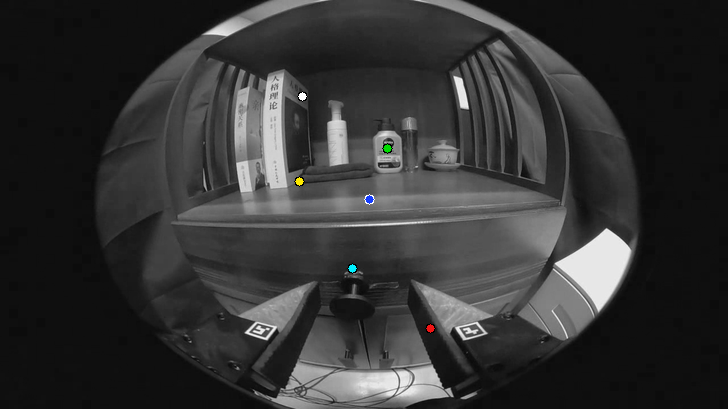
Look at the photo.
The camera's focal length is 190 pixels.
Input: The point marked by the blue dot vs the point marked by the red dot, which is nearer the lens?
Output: point marked by the red dot
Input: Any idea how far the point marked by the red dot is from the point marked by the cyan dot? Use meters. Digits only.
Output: 0.099
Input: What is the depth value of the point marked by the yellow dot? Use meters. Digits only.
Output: 0.332
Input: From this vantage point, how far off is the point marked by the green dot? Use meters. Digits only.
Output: 0.364
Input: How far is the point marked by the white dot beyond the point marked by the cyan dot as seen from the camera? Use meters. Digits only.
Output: 0.171
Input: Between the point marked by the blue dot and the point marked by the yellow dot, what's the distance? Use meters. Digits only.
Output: 0.196
